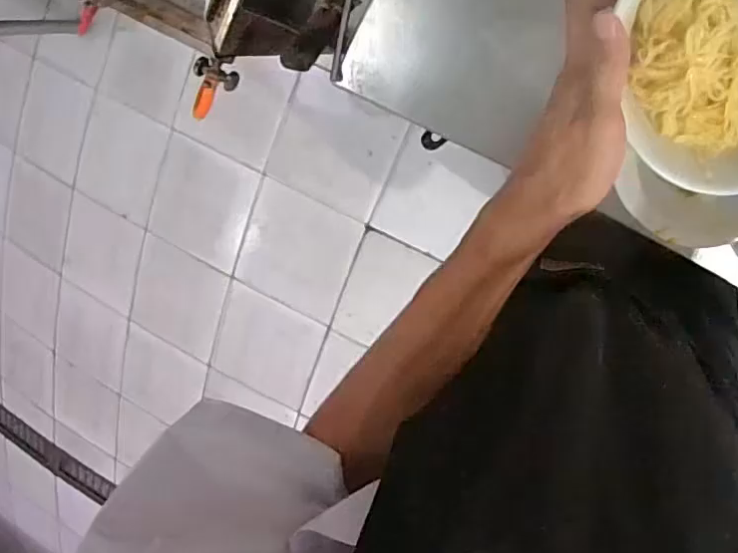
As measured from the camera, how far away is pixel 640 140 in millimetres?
315

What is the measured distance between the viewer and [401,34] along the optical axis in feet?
1.684

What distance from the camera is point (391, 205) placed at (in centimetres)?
145.1

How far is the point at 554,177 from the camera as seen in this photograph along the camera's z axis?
1.000 feet

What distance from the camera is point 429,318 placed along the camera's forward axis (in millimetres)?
345
